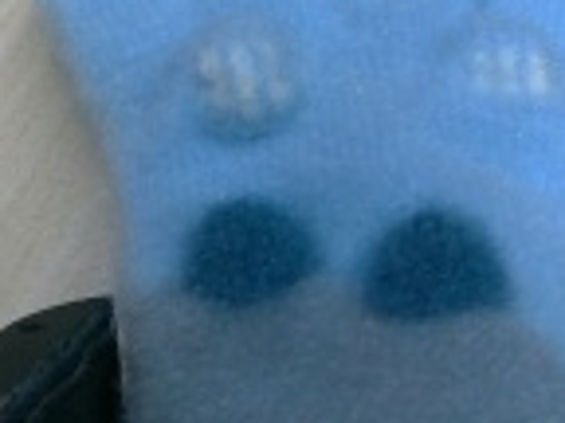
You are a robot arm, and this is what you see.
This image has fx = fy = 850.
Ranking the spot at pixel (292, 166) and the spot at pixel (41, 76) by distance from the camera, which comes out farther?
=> The spot at pixel (41, 76).
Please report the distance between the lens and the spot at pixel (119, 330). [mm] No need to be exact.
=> ~89 mm.
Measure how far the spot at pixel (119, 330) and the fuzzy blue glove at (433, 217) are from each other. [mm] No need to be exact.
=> ~34 mm.
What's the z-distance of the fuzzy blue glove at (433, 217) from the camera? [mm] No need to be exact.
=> ~85 mm.
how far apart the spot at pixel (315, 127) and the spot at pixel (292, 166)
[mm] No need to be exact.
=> ~5 mm.
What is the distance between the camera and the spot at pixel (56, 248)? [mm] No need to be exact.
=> ~114 mm.
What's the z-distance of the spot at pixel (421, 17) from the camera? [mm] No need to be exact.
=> ~97 mm.
